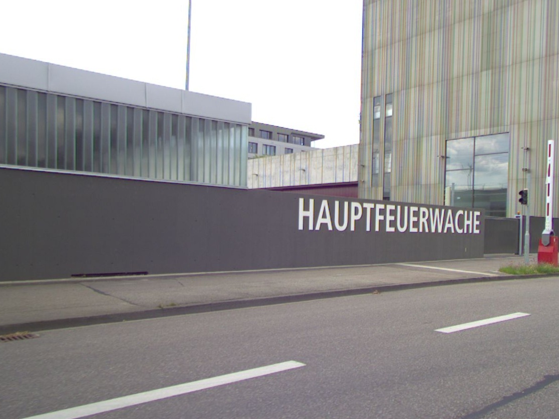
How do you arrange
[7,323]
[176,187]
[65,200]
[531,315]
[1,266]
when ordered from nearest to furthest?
[7,323], [531,315], [1,266], [65,200], [176,187]

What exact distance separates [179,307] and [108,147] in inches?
211

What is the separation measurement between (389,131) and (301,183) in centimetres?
1166

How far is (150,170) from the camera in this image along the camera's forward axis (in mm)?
12999

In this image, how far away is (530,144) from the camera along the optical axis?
113ft

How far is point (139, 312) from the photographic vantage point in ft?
27.1

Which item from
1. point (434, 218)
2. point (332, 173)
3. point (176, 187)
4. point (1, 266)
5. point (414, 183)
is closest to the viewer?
point (1, 266)

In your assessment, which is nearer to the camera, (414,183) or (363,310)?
(363,310)

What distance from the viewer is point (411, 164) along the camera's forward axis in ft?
136

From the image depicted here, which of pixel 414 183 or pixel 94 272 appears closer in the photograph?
pixel 94 272

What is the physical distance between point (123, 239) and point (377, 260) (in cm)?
1027

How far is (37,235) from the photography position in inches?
437

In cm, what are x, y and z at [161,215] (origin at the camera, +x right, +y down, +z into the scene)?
(-315, 15, 1316)

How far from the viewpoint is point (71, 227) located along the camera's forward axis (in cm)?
1162

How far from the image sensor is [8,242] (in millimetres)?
10730

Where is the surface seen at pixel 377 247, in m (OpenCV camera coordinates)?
(3.76, 1.43, 19.12)

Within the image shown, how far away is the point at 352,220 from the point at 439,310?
8681mm

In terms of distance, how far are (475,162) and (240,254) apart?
91.2 ft

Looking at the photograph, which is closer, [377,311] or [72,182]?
[377,311]

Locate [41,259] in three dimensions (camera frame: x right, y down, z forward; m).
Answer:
(-5.46, 1.10, 11.17)

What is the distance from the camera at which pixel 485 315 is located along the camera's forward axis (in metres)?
9.03

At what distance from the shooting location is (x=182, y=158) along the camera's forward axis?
538 inches

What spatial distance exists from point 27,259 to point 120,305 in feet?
11.8
